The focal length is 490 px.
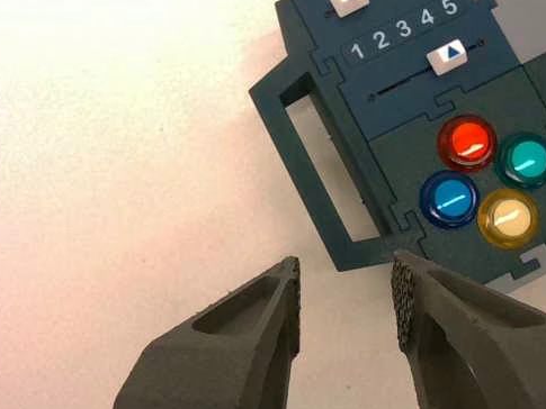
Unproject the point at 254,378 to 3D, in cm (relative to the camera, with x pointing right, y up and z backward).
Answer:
(-0.3, -2.7, -7.6)

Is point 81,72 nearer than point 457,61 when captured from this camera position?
No

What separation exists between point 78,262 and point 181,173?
4.07 inches

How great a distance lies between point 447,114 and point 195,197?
0.639ft

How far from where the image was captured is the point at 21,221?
1.288 ft

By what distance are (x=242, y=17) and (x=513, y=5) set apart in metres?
0.201

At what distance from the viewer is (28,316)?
0.386m

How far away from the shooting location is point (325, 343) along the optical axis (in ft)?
1.167

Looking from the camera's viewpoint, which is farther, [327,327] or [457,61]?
[327,327]

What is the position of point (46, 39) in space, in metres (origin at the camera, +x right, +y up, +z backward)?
(-0.180, 0.133, -0.402)

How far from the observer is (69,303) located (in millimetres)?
382

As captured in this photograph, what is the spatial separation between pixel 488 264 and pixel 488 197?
3.8 centimetres

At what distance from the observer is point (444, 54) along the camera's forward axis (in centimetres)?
26.0

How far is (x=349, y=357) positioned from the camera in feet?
1.157

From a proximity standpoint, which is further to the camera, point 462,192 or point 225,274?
point 225,274

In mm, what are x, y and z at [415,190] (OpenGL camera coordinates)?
(81, 8, -270)

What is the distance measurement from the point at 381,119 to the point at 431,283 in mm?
181

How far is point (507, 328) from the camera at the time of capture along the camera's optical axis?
0.085m

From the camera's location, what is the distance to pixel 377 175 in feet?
0.902

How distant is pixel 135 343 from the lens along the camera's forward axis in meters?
0.374

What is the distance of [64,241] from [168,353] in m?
0.335
